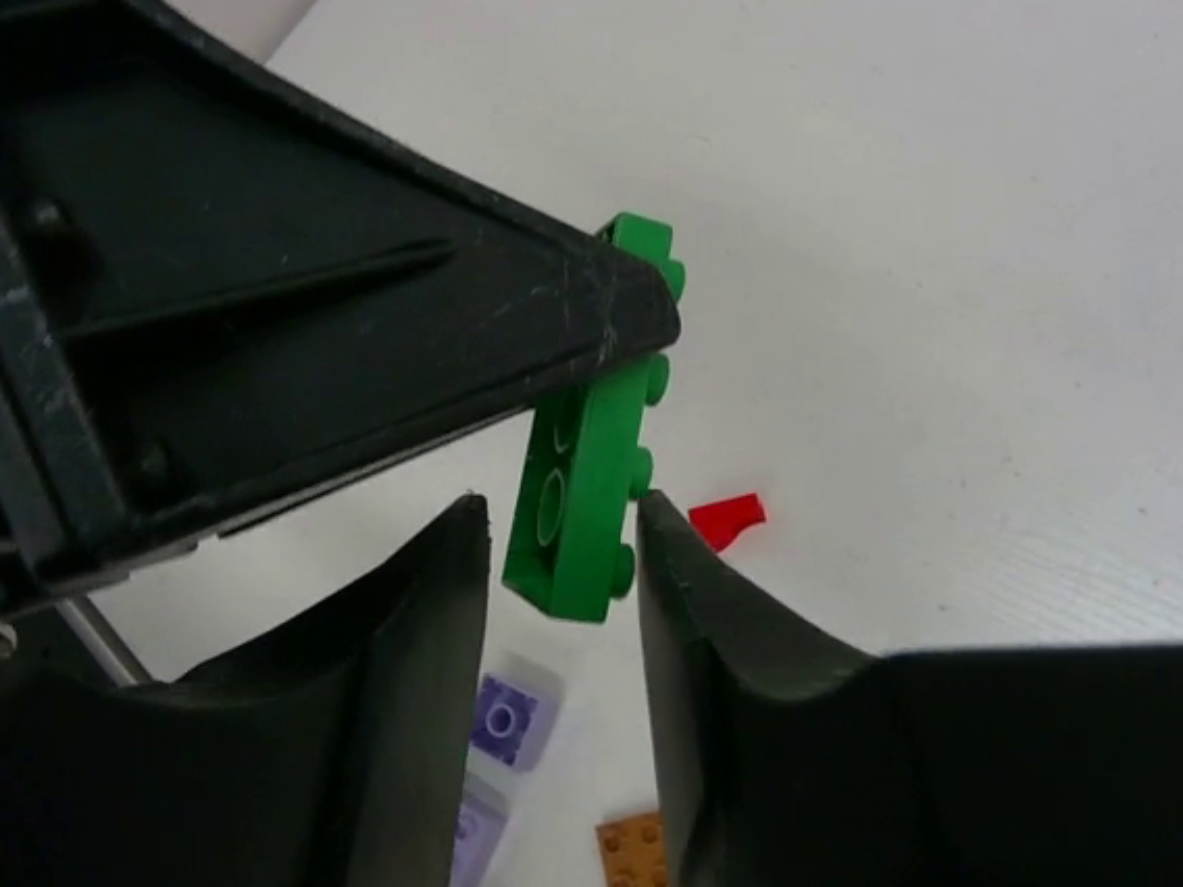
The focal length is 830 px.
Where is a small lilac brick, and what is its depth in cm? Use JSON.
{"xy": [515, 719], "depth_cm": 35.1}
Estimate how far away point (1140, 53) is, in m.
0.39
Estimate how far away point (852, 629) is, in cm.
33.5
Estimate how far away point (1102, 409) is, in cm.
33.4
